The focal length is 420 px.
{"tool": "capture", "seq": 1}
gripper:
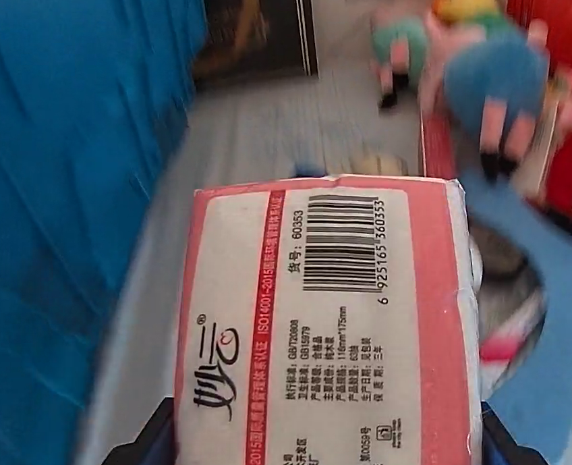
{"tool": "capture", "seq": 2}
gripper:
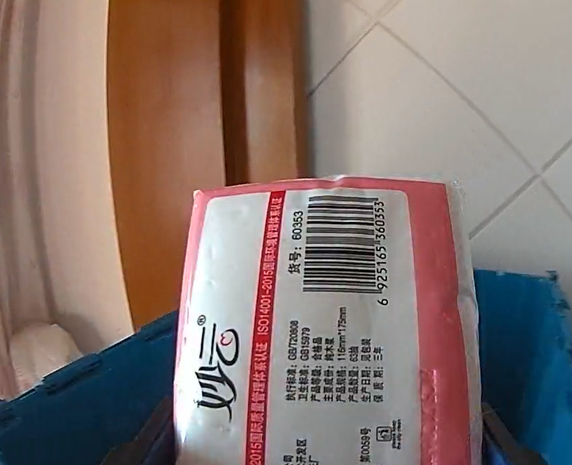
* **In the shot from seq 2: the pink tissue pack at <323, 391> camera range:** 9.2 cm.
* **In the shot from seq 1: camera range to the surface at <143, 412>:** 24.2 cm.
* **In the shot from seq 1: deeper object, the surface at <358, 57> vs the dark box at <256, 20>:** The surface at <358, 57>.
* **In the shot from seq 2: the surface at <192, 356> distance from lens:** 10.1 cm.
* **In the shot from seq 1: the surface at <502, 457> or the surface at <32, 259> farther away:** The surface at <32, 259>.
